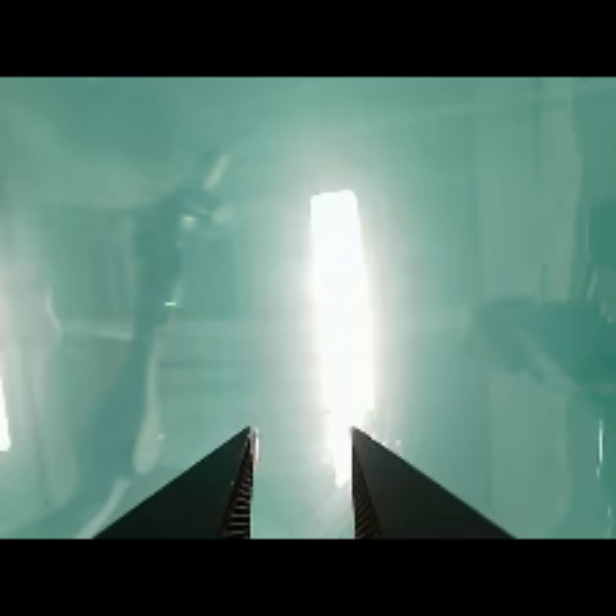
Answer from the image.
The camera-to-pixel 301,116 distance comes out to 29cm.
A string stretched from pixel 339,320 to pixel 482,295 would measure 7cm.
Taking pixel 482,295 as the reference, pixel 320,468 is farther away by 5cm.
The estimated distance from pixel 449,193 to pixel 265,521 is 19cm.
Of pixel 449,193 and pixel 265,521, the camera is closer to pixel 449,193.
